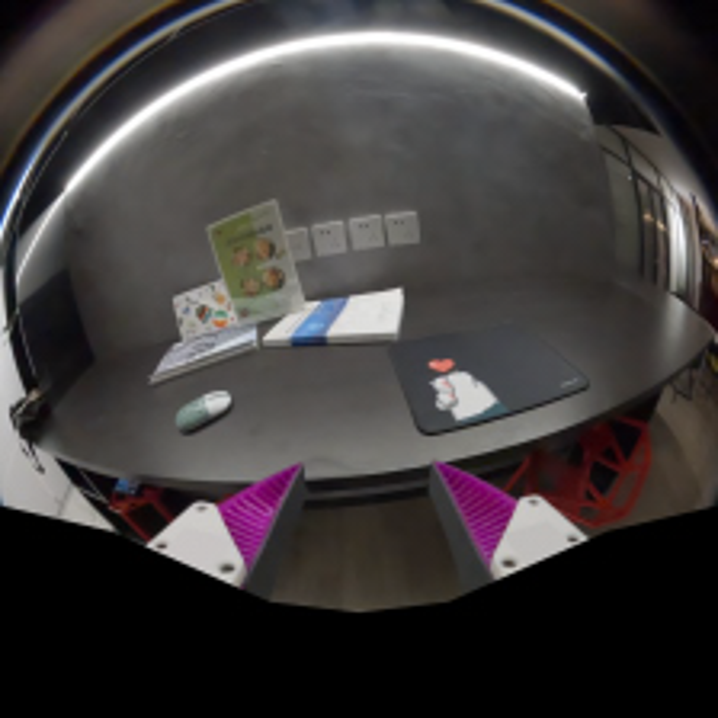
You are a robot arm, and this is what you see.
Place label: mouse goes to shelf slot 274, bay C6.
<question>Distance of the upright illustrated card at pixel 248,251 from the lens? [cm]</question>
<answer>roughly 65.8 centimetres</answer>
<question>Need depth of the small grey-green mouse at pixel 206,408 from the camera. [cm]</question>
<answer>roughly 39.4 centimetres</answer>
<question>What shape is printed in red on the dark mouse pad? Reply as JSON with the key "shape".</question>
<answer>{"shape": "heart"}</answer>
<question>Is the spot at 222,283 or is the dark table at pixel 338,424 the farther one from the camera?</question>
<answer>the spot at 222,283</answer>
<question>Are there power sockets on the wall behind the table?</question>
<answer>Yes, there are.</answer>
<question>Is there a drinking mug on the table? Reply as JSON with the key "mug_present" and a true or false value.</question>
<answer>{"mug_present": false}</answer>
<question>Find the depth of the spot at 559,267. [cm]</question>
<answer>roughly 77.2 centimetres</answer>
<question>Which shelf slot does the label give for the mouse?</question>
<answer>Slot 274</answer>
